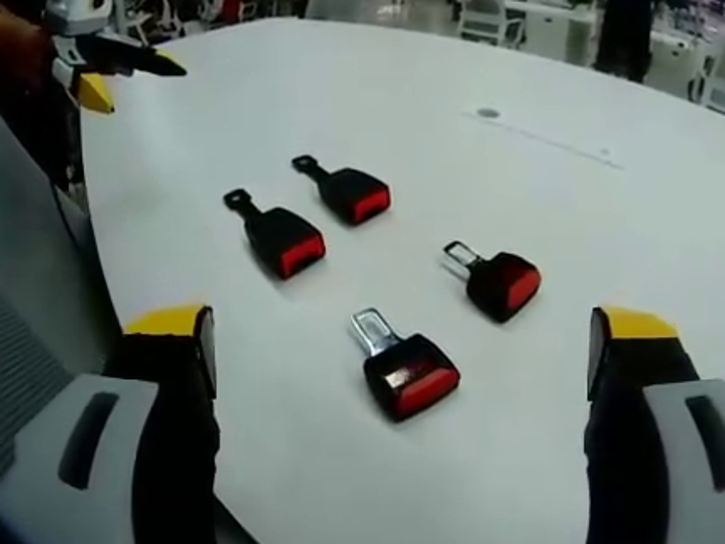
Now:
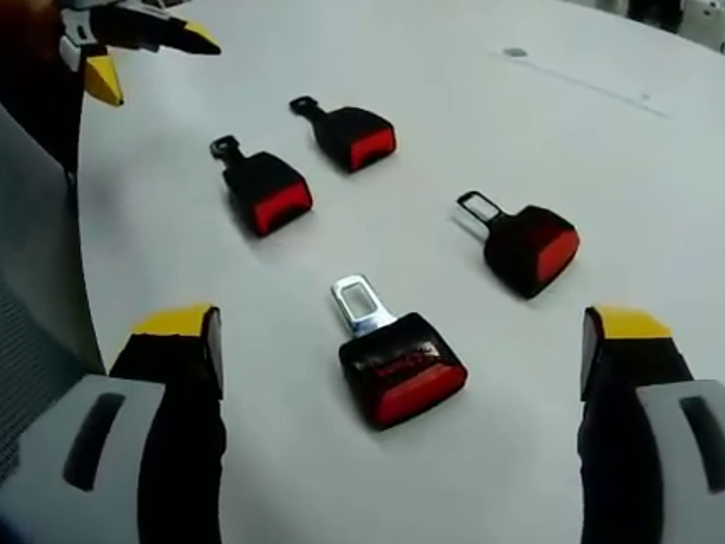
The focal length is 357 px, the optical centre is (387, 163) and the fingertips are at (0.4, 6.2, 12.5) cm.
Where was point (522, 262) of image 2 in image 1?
[496, 295]
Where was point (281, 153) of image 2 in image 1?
[294, 209]
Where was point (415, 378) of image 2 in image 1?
[423, 380]
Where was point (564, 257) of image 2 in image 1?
[529, 291]
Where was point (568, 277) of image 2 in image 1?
[533, 306]
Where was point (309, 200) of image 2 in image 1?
[323, 249]
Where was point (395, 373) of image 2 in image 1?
[407, 378]
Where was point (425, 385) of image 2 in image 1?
[430, 385]
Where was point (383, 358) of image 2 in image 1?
[396, 368]
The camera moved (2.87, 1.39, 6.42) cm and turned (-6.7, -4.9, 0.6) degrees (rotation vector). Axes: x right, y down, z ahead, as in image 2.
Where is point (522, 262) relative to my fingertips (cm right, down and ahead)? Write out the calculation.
Match in image 1: (496, 295)
Lens distortion: too large to triangulate
Estimated depth: about 20.1 cm
Right of the camera: about 8.3 cm
Down from the camera: about 6.1 cm
Offset = (right, down, depth) - fingertips = (8.3, 6.1, 20.1) - (0.4, 6.2, 12.5) = (7.9, -0.1, 7.6) cm
Between the fingers? no
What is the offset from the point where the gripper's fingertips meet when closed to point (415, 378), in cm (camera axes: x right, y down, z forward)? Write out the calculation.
Match in image 1: (423, 380)
Lens distortion: too large to triangulate
Estimated depth: about 14.2 cm
Right of the camera: about 1.3 cm
Down from the camera: about 9.9 cm
Offset = (right, down, depth) - fingertips = (1.3, 9.9, 14.2) - (0.4, 6.2, 12.5) = (0.9, 3.7, 1.7) cm
Between the fingers? no
